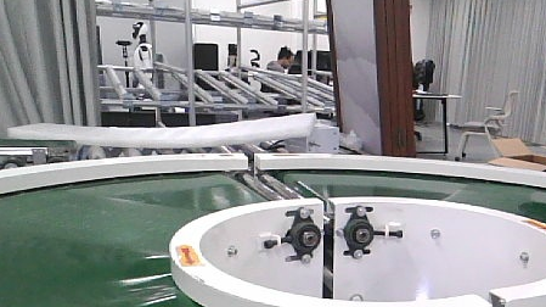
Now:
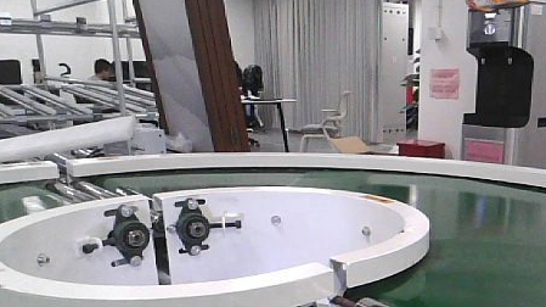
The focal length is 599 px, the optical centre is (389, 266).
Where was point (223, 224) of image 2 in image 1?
[386, 233]
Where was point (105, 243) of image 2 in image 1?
[283, 240]
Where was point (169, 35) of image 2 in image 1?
[355, 38]
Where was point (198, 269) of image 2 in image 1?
[359, 272]
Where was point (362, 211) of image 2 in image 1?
[524, 237]
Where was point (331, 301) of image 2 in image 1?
out of view
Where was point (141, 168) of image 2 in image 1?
[317, 166]
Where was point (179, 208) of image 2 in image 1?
[349, 214]
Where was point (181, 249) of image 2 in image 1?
[346, 251]
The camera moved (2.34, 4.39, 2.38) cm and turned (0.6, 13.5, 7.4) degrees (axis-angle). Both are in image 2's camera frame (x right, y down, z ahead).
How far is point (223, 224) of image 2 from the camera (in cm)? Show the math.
Match in image 1: (386, 233)
Lens distortion: small
With the camera's turn undone = (386, 233) rotated by (-0.6, -13.5, -7.4) degrees = (238, 248)
Parallax in y = 248 - 224 = 24 px
Pixels from centre = 248 - 266 = -18 px
Depth = (focal length * move down - pixels from centre * move ahead) / parallax = (599 * 4.39 - (-18) * 2.38) / 24 = (2629.61 - (-42.84)) / 24 = 2672.45 / 24 = 111.4 cm
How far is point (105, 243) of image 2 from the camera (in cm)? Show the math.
Match in image 1: (283, 240)
Lens distortion: small
With the camera's turn undone = (283, 240) rotated by (-0.6, -13.5, -7.4) degrees = (126, 269)
Parallax in y = 269 - 243 = 26 px
Pixels from centre = 269 - 266 = 3 px
Depth = (focal length * move down - pixels from centre * move ahead) / parallax = (599 * 4.39 - 3 * 2.38) / 26 = (2629.61 - 7.14) / 26 = 2622.47 / 26 = 100.9 cm
